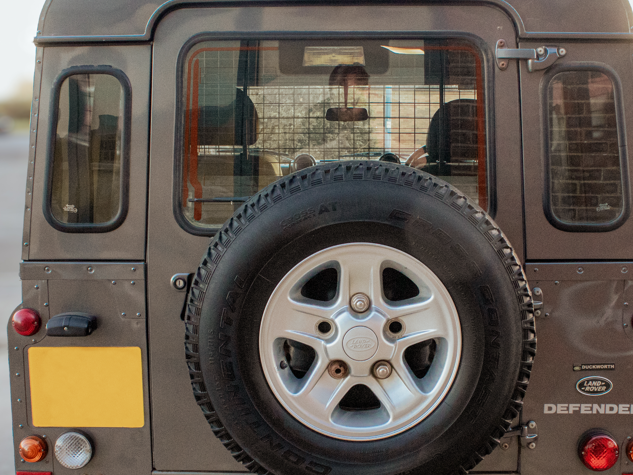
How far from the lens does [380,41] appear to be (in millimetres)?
3229

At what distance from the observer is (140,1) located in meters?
3.25

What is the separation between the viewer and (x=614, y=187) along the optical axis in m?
3.23

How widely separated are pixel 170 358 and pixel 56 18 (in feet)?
3.82

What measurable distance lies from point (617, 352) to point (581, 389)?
0.17 metres

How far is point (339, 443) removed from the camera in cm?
283

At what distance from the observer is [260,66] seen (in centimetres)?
326

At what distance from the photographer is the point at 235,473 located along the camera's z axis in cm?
323

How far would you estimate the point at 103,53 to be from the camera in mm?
3259

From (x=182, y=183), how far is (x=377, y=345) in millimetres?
892

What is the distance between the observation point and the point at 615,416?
10.5 feet

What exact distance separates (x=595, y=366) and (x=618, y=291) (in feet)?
0.83

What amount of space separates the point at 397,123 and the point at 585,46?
2.13ft

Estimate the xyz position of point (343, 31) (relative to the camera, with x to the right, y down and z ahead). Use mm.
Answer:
(86, -660, 3220)

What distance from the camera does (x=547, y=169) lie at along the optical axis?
3.22 metres

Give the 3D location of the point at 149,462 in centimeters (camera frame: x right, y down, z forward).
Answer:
(-56, 75, 325)

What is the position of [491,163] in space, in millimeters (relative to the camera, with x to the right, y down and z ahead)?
(566, -238, 3218)

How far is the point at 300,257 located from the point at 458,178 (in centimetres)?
72
